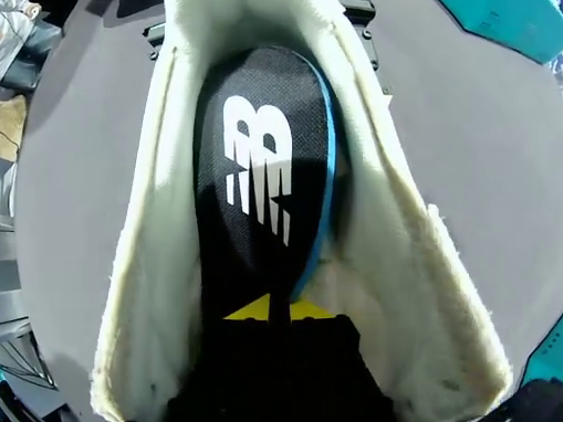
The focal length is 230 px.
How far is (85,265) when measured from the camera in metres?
0.142

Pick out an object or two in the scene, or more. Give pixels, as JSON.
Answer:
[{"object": "black insole", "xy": [263, 177]}]

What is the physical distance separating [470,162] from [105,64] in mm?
361

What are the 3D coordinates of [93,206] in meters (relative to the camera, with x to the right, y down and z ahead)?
(-0.153, -0.004, 0.146)

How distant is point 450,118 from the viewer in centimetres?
14.1

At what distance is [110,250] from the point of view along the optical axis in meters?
0.142

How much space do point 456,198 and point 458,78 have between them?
12.0 centimetres

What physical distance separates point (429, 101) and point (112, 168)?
0.840ft

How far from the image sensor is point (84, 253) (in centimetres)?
14.3

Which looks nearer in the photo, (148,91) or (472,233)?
(472,233)

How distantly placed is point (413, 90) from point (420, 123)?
3.0 cm

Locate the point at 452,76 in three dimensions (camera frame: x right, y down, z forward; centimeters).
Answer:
(15.7, -12.3, 14.5)

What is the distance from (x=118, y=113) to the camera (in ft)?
0.501

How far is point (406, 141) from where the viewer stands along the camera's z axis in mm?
141

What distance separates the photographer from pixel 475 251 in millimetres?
131

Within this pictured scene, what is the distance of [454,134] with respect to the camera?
0.459ft

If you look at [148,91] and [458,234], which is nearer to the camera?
[458,234]
